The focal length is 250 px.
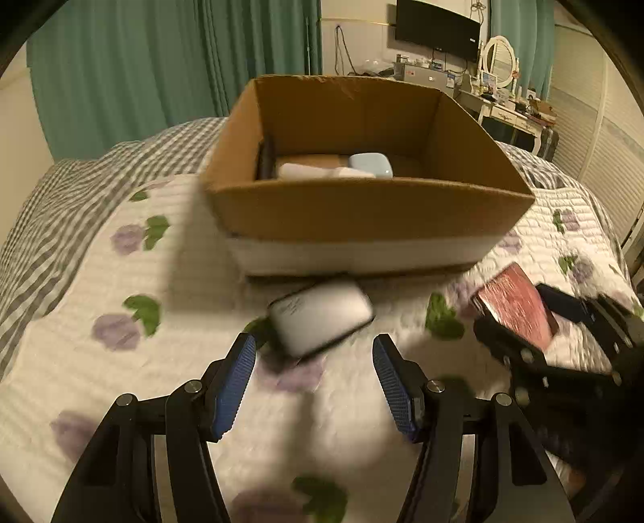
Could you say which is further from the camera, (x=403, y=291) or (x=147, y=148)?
(x=147, y=148)

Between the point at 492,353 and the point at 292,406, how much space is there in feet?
0.419

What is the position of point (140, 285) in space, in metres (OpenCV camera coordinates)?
(-0.151, 0.009, 0.179)

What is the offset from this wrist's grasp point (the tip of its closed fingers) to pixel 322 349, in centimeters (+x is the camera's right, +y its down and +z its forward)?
(0.7, 1.9, 4.3)

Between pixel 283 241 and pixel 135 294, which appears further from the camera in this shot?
pixel 135 294

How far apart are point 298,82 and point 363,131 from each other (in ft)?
0.325

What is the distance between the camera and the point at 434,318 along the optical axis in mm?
184

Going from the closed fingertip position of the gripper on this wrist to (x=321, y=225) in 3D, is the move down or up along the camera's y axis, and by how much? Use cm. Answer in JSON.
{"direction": "up", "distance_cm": 6.1}

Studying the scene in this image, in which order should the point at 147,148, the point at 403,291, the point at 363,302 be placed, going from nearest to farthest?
the point at 363,302 → the point at 403,291 → the point at 147,148

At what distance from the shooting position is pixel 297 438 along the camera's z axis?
0.133 m

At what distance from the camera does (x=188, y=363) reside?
15.1 centimetres

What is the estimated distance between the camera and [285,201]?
11.3 centimetres

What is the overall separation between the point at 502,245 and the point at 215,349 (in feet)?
0.985

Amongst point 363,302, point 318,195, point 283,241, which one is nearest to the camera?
point 318,195

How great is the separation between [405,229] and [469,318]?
0.109 meters

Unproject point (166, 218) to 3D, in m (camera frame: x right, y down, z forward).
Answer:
(-0.152, -0.060, 0.220)

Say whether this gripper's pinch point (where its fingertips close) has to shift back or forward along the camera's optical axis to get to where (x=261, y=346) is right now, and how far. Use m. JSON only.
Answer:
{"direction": "forward", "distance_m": 0.040}

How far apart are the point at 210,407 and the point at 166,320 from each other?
0.131m

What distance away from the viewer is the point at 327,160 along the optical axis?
0.275 metres

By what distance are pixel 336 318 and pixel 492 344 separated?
0.100 m

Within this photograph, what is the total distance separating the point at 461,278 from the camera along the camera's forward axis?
200 millimetres

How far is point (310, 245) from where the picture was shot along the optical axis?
0.472 feet

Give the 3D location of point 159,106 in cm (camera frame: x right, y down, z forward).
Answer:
(-86.4, -95.4, 94.0)

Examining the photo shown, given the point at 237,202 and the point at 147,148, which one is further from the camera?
the point at 147,148

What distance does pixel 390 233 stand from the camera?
0.138m

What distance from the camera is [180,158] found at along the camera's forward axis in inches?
11.15

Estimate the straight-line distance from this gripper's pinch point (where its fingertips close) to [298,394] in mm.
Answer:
51
